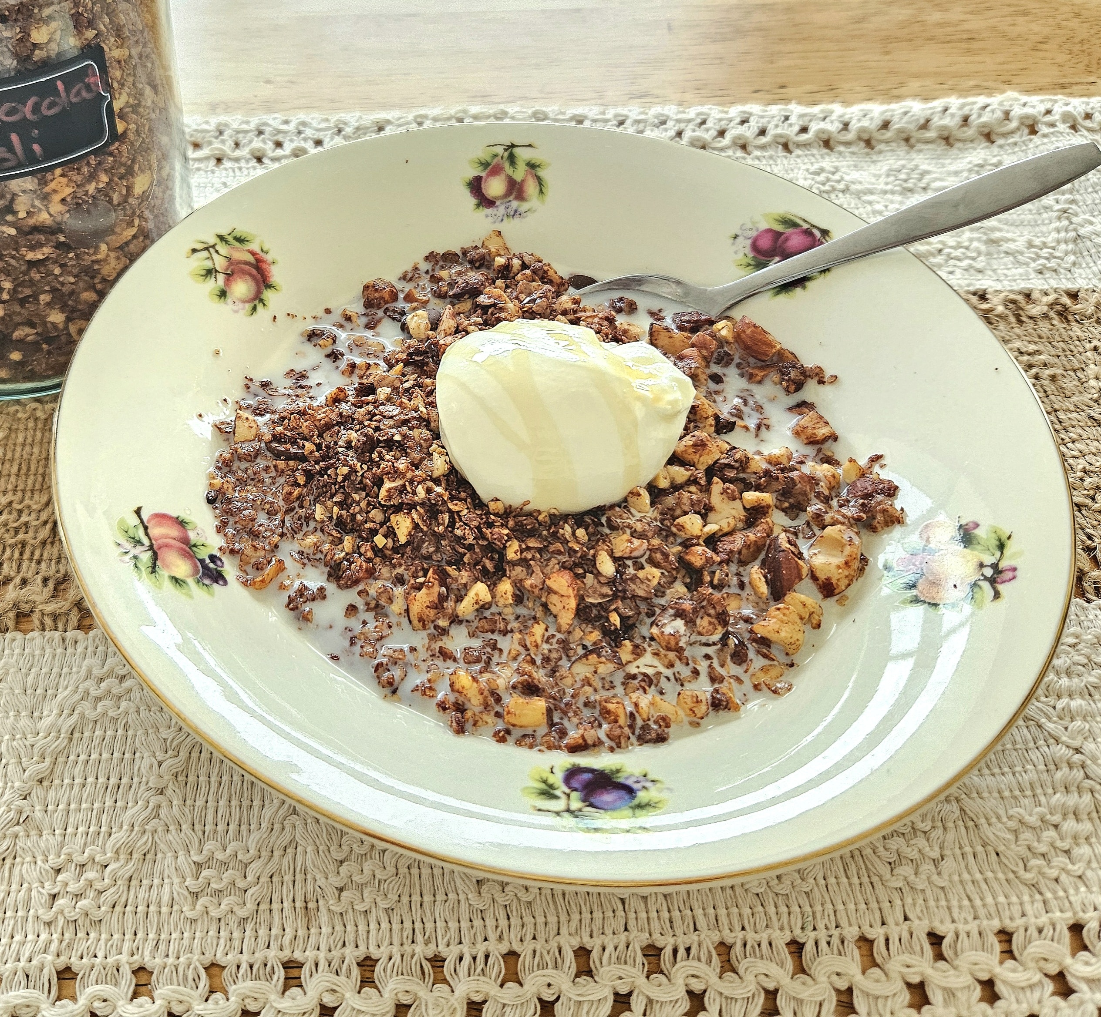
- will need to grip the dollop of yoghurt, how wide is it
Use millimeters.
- The span of the dollop of yoghurt from edge to edge is 57 millimetres.
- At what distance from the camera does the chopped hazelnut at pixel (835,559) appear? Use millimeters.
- The depth of the chopped hazelnut at pixel (835,559) is 343 millimetres.
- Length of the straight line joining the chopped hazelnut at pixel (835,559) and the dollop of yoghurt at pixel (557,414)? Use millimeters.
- Measured in 3D, the distance from the chopped hazelnut at pixel (835,559) to the dollop of yoghurt at pixel (557,414) is 70 millimetres.
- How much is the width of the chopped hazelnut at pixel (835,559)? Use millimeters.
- Width-wise, the chopped hazelnut at pixel (835,559) comes in at 16 millimetres.
